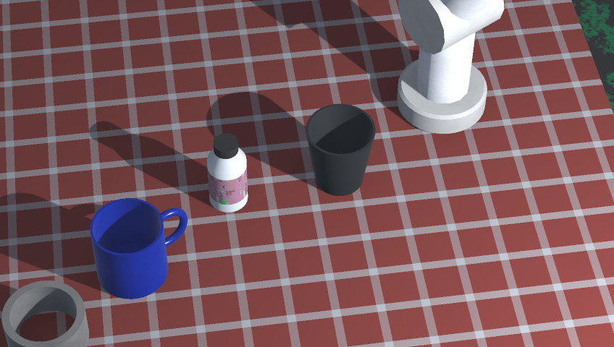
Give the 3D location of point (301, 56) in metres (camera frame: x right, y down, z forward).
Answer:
(-0.007, -0.158, 2.088)

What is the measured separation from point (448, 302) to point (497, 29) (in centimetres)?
46.8

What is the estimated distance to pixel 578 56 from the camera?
6.857 ft

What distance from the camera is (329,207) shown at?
192.0 centimetres

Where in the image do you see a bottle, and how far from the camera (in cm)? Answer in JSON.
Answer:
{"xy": [227, 174], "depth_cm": 185.9}

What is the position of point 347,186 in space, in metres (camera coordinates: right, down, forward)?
(0.050, 0.017, 1.916)

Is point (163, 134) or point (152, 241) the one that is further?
point (163, 134)

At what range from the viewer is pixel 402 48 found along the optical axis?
82.62 inches

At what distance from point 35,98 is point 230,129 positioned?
0.26 m

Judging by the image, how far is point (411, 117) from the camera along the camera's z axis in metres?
2.00

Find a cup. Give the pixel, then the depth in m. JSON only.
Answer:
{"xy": [339, 138], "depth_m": 1.941}

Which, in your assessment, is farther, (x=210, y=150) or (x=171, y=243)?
(x=210, y=150)

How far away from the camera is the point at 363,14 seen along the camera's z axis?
7.023ft

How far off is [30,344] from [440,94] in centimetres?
61.2

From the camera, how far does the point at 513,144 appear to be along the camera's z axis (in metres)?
1.99

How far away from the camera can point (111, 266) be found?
178.5cm

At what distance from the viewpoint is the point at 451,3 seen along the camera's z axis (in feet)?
6.02

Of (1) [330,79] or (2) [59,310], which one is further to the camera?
(1) [330,79]

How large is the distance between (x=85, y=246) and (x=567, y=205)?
0.60 meters
